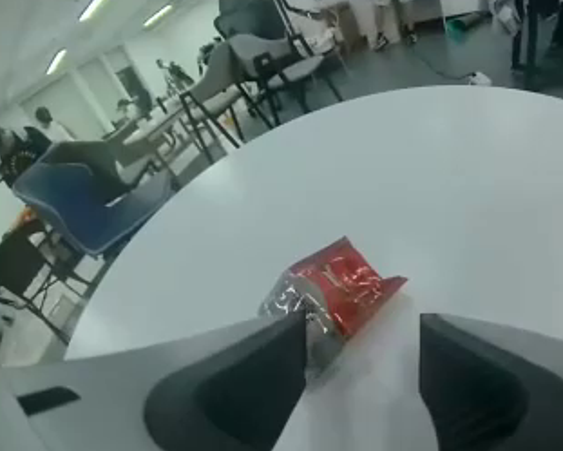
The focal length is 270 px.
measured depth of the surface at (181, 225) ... 297 millimeters.
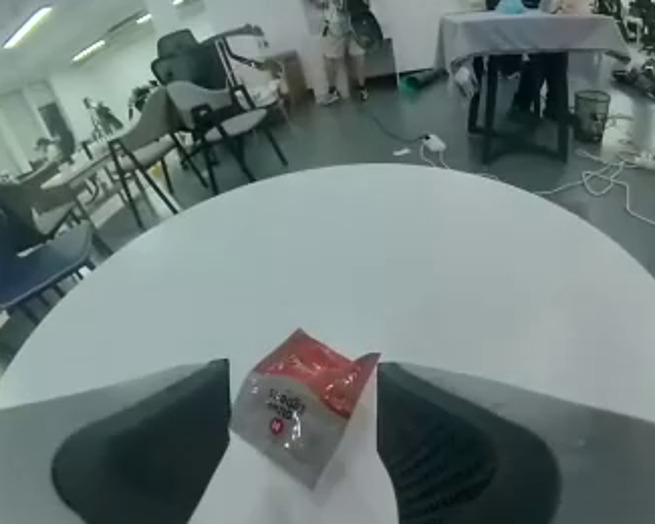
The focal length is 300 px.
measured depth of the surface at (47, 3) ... 2024 millimeters.
